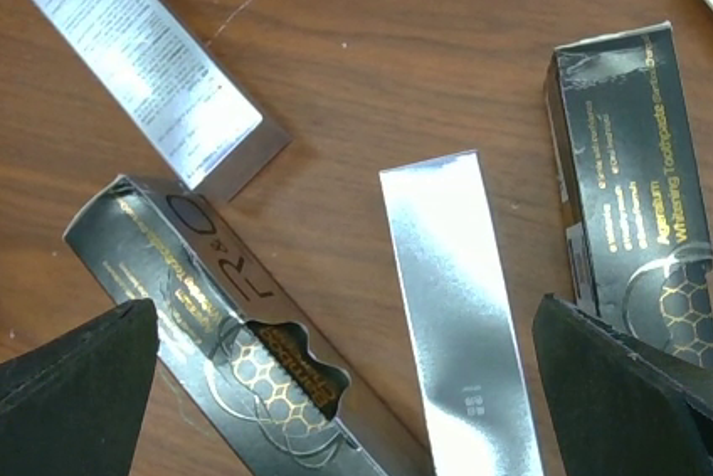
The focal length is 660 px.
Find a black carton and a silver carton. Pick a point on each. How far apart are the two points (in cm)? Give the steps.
Black carton: at (253, 399), depth ≈ 25.0 cm
Silver carton: at (471, 391), depth ≈ 23.5 cm
Gap in the image plane ≈ 8.0 cm
Depth gap = 25.0 - 23.5 = 1.5 cm
Distance = √(gap in the image plane² + depth gap²) = √(8.0² + 1.5²) = 8.1 cm
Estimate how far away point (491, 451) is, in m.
0.23
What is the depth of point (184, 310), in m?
0.26
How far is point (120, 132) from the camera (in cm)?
32.7
